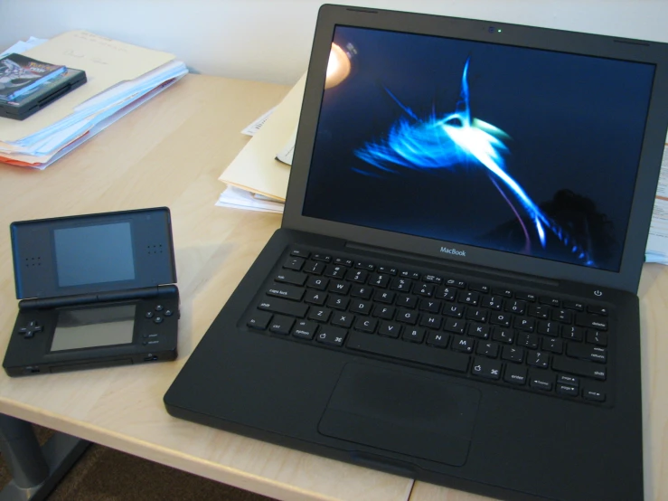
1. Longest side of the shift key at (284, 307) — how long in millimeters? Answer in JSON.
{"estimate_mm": 39}
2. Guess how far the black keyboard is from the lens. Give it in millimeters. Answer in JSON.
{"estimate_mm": 763}
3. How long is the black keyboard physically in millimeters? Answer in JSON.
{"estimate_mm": 278}
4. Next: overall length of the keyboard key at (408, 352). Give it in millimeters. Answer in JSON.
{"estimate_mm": 94}
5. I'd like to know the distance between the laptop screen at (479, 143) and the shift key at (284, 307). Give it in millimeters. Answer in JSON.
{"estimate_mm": 218}
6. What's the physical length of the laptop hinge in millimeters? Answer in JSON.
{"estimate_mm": 183}
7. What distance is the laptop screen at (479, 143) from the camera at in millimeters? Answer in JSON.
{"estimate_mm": 821}
